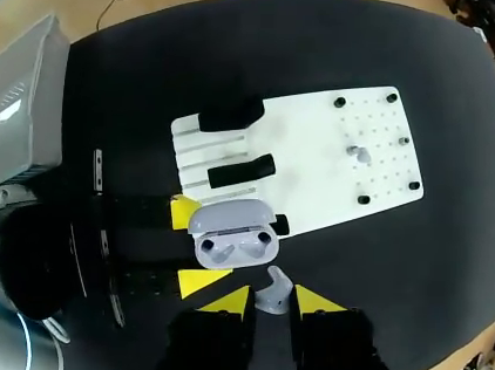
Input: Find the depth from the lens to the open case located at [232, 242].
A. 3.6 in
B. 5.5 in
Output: B
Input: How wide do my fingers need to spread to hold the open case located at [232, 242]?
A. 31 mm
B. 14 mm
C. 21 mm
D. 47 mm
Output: D
